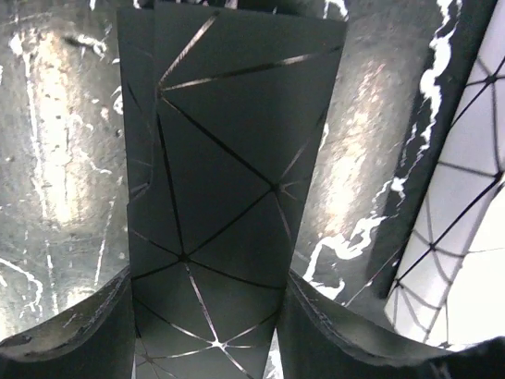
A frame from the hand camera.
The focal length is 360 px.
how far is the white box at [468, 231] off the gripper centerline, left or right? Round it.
9cm right
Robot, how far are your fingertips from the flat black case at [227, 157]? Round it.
about 6cm
